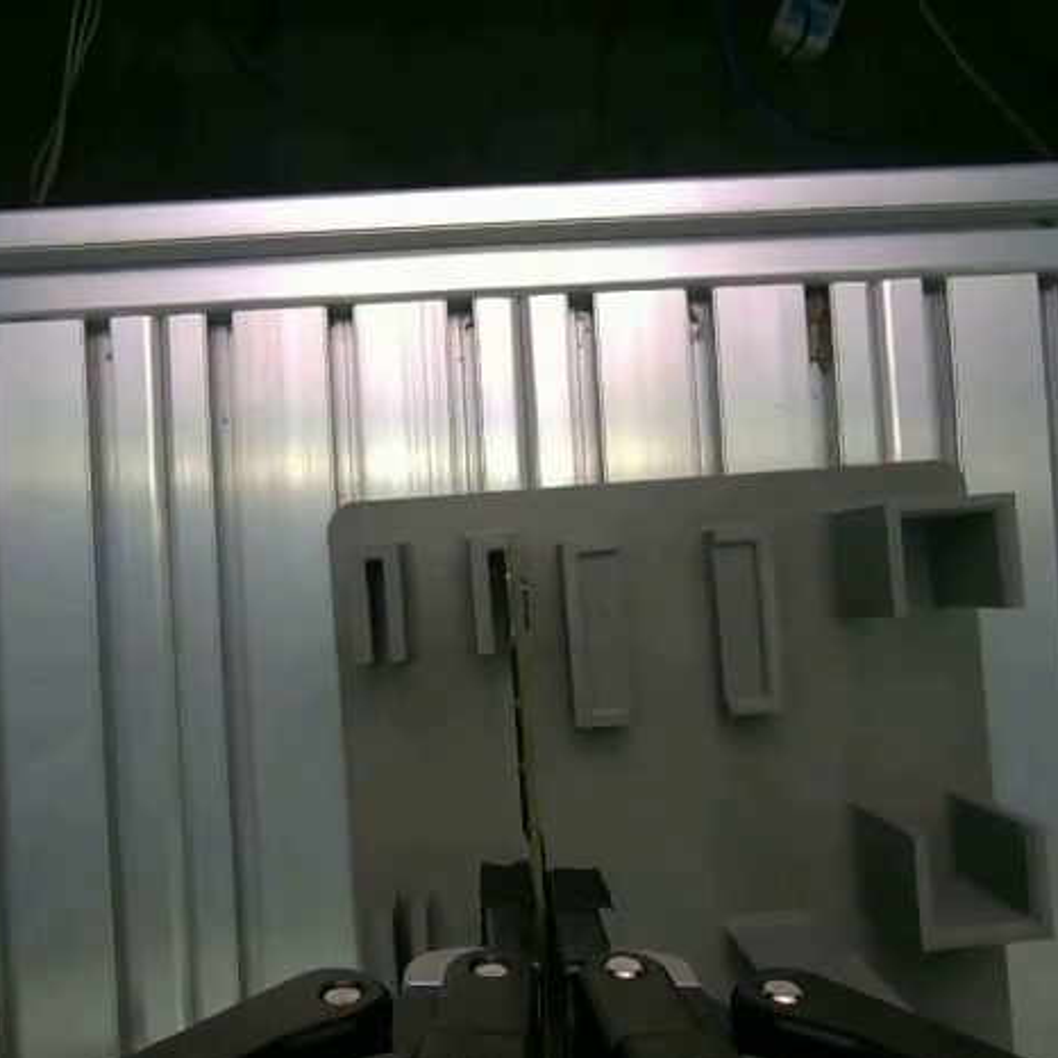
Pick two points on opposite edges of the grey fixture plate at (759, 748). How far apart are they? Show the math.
Physical span ≈ 20.4 cm
Edge pixels: (350, 796), (987, 749)
Span in the image = √((987 - 350)² + (796 - 749)²) = 639 px
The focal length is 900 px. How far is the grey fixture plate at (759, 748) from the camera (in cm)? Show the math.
Depth = focal length · physical span / span in the image = 900 · 20.4 / 639 = 28.7 cm
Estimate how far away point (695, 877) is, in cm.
28.3
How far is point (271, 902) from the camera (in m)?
0.288
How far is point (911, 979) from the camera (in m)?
0.284
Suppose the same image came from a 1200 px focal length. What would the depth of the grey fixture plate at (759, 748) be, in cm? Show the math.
Depth = focal length · physical span / span in the image = 1200 · 20.4 / 639 = 38.3 cm
